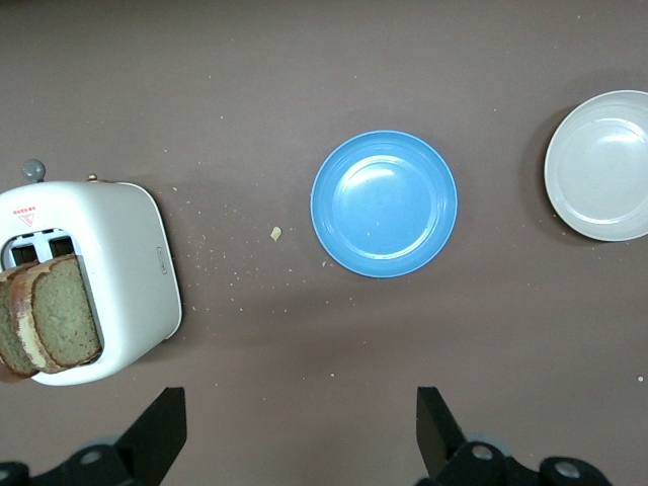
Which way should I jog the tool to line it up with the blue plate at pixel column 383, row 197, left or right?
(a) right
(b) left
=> a
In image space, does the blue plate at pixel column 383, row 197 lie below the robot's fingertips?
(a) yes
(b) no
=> b
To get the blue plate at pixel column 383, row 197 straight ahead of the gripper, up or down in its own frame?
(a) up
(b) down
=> a
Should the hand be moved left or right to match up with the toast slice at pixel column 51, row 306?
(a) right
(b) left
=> b
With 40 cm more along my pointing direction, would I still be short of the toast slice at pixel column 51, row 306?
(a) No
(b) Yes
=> a
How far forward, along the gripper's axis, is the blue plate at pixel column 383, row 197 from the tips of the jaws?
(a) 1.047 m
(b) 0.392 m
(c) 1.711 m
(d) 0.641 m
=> b
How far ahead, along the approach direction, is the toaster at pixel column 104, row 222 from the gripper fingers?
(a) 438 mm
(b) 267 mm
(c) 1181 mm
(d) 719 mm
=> b
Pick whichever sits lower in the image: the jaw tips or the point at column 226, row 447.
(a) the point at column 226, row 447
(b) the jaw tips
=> a
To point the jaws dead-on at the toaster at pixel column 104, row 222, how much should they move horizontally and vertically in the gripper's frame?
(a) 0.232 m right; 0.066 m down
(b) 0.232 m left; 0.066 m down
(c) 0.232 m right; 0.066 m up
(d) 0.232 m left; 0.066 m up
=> d
